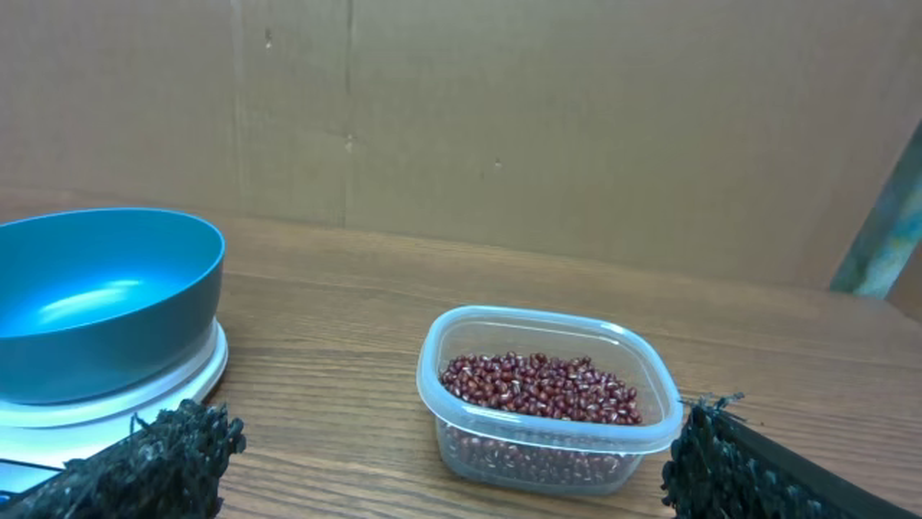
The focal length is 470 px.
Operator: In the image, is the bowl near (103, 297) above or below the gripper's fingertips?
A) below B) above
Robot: B
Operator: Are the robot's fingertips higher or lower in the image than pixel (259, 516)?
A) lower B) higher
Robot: B
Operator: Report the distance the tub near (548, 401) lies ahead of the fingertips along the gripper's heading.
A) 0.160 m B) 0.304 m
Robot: A
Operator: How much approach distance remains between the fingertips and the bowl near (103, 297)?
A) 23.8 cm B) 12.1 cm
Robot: A
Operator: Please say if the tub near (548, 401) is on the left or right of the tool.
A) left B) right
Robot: B
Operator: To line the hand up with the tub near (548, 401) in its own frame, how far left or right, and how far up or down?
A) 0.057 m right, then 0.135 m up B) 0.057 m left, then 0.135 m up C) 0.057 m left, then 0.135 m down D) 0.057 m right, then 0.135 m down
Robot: D
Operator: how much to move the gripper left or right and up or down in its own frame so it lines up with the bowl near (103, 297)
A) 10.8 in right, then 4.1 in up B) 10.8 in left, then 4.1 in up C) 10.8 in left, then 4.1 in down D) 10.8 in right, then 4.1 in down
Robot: C
